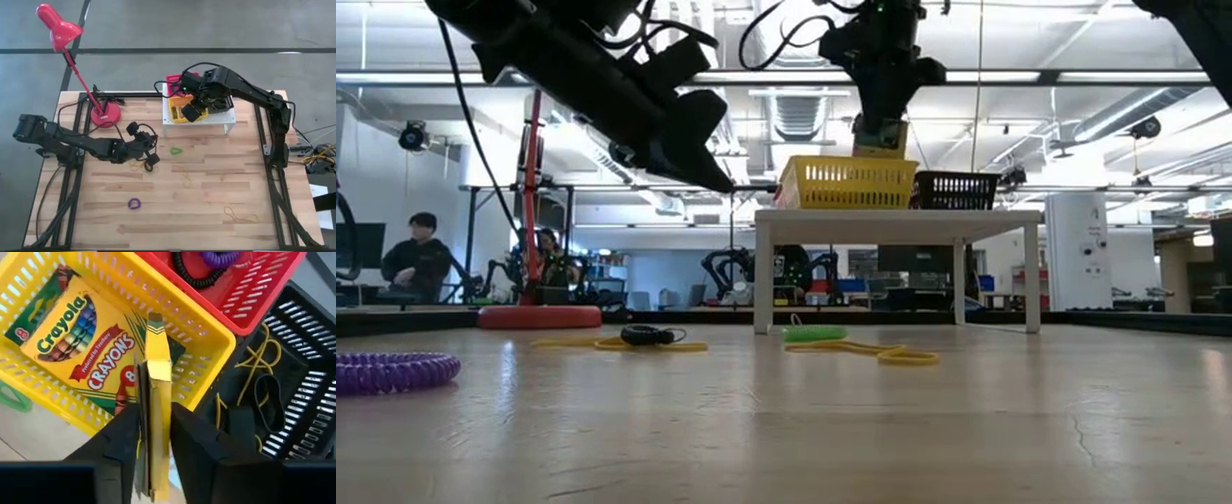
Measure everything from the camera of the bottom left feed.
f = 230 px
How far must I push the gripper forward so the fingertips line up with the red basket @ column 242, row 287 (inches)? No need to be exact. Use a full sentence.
Looking down the gripper's axis, the fingertips are behind the red basket @ column 242, row 287 by 5 inches.
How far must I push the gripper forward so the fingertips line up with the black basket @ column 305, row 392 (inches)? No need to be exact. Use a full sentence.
Looking down the gripper's axis, the fingertips are behind the black basket @ column 305, row 392 by 4 inches.
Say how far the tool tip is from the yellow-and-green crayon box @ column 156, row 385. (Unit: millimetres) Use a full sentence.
The separation between the fingertips and the yellow-and-green crayon box @ column 156, row 385 measures 27 millimetres.
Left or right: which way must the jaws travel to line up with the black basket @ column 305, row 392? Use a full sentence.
In the photo, the black basket @ column 305, row 392 is found to the right of the gripper.
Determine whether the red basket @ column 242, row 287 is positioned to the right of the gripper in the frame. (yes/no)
Yes
